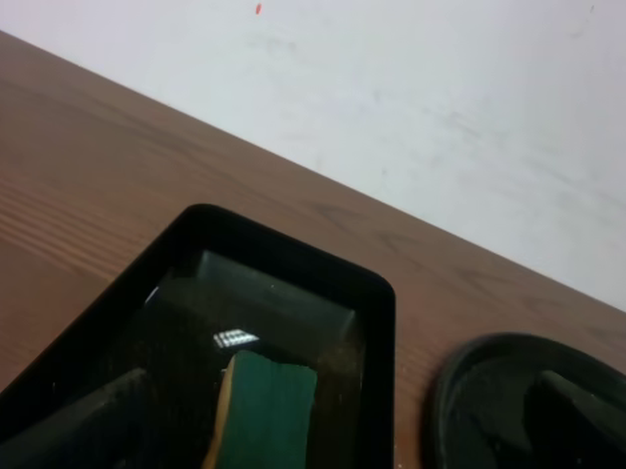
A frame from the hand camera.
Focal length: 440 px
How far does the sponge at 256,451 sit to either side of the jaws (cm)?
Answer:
left by 4.3 cm
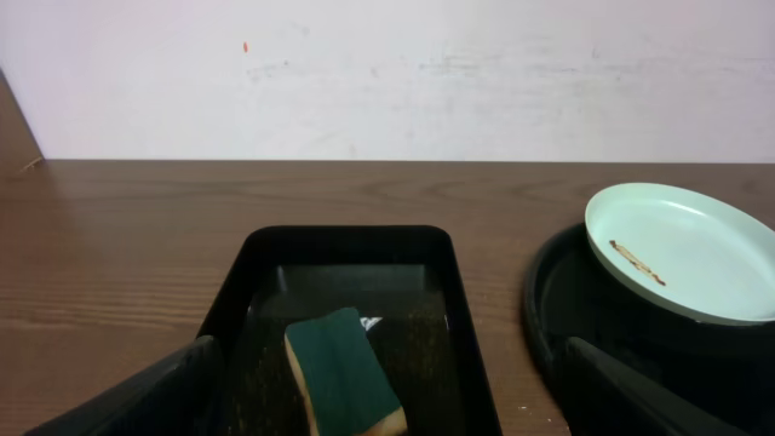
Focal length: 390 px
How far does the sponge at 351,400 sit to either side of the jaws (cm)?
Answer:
left by 2.2 cm
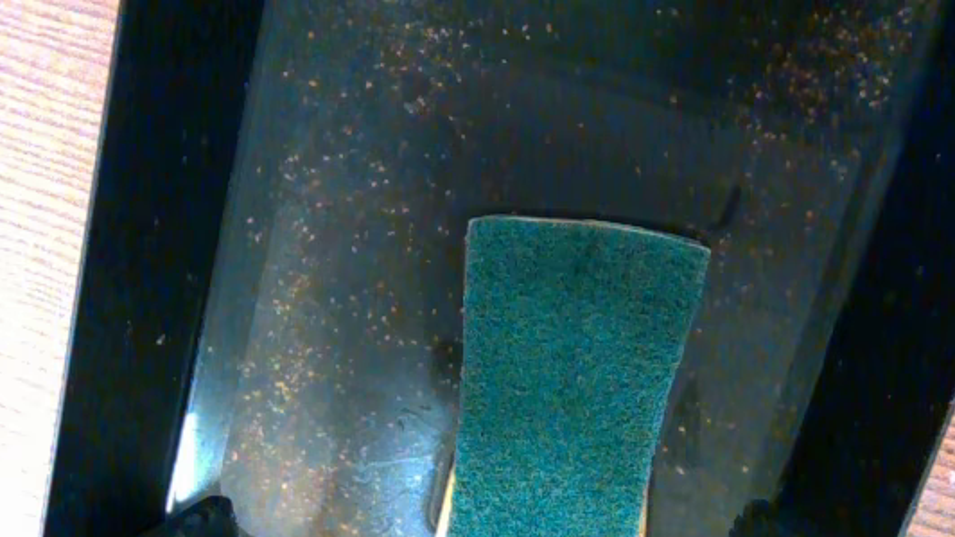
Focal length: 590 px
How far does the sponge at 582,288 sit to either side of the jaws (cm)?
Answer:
right by 2.6 cm
